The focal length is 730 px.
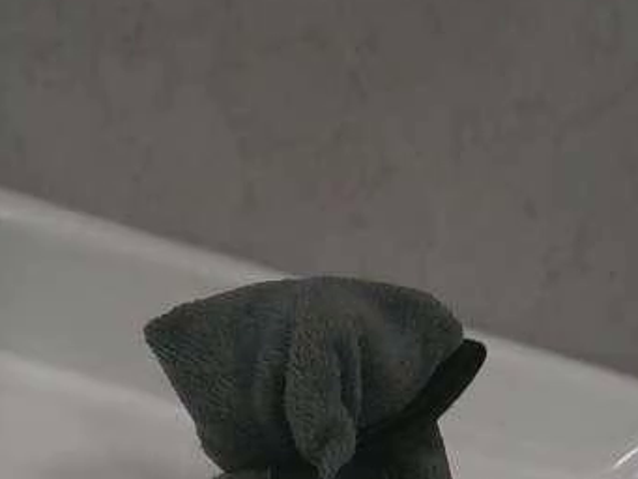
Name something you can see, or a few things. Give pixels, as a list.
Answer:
- dark grey towel (315, 378)

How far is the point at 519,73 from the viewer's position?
13.30 inches

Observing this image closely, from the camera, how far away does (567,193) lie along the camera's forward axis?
0.356 m

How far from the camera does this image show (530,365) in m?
0.360

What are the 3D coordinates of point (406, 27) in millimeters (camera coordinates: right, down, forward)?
(38, -92, 329)

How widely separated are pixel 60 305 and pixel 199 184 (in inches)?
3.36

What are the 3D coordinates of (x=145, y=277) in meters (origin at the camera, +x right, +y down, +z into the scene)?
(-0.080, 0.018, 0.332)

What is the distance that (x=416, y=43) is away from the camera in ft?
1.087

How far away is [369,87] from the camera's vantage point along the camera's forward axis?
1.102ft

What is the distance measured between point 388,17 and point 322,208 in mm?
90

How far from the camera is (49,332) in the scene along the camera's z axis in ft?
1.077

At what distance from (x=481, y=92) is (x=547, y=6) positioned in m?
0.044

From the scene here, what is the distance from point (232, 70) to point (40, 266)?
4.88 inches

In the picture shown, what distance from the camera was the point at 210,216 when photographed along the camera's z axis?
0.350m

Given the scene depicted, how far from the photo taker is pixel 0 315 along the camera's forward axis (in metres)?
0.325
